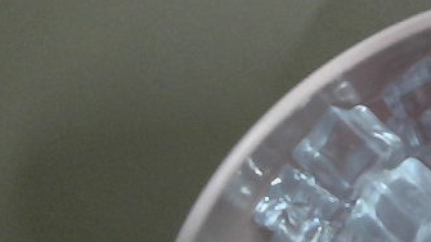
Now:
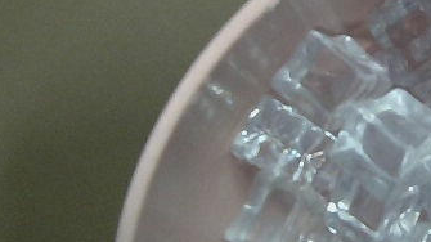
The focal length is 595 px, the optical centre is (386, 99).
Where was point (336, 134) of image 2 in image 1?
[353, 203]
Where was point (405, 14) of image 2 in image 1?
[419, 86]
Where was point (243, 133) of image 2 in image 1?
[264, 199]
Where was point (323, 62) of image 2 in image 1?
[341, 135]
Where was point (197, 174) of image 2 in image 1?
out of view
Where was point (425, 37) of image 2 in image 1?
out of view
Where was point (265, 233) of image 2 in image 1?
out of view
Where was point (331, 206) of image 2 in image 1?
out of view
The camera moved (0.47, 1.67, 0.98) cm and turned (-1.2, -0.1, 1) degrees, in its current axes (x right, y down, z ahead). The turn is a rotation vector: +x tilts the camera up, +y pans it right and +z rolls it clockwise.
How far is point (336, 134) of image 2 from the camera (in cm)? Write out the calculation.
Match in image 1: (353, 203)
Lens distortion: small
Corrected for the turn = (353, 203) rotated by (1.2, 0.1, -1) degrees = (356, 191)
Shift in y = 191 - 134 = 57 px
Pixels from centre = 191 - 99 = 92 px
Depth = (focal length × move down - pixels from centre × move ahead) / shift = (595 × 1.67 - 92 × 0.98) / 57 = (993.65 - 90.16) / 57 = 903.49 / 57 = 15.9 cm
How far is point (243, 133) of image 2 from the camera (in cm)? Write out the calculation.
Match in image 1: (264, 199)
Lens distortion: small
Corrected for the turn = (264, 199) rotated by (1.2, 0.1, -1) degrees = (267, 188)
Shift in y = 188 - 133 = 55 px
Pixels from centre = 188 - 99 = 89 px
Depth = (focal length × move down - pixels from centre × move ahead) / shift = (595 × 1.67 - 89 × 0.98) / 55 = (993.65 - 87.22) / 55 = 906.43 / 55 = 16.5 cm
